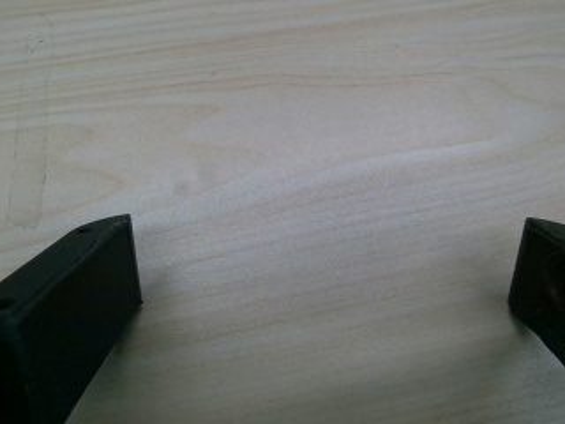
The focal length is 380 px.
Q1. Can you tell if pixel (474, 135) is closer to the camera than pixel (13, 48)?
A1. Yep.

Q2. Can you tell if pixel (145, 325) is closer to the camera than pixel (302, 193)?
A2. Yep.

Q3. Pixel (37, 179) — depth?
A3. ~4.9 in.

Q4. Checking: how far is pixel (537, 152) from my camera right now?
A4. ~4.9 in.

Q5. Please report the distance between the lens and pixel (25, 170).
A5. ~4.9 in.

